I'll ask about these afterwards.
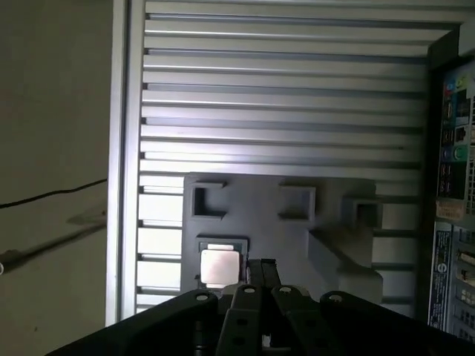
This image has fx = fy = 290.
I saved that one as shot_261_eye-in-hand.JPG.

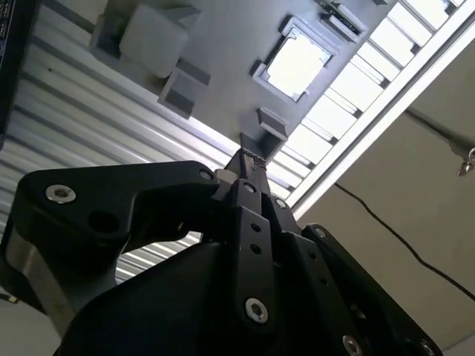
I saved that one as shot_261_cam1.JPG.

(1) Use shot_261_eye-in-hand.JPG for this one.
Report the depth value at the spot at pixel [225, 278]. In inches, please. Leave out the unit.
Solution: 12.6
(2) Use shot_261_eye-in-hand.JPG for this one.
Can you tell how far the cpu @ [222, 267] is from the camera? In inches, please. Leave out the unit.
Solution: 12.6
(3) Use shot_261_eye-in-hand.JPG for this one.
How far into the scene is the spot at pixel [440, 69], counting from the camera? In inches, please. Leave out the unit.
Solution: 11.9
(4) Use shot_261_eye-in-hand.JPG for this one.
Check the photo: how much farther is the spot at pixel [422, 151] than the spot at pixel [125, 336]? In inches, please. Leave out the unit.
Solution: 9.8
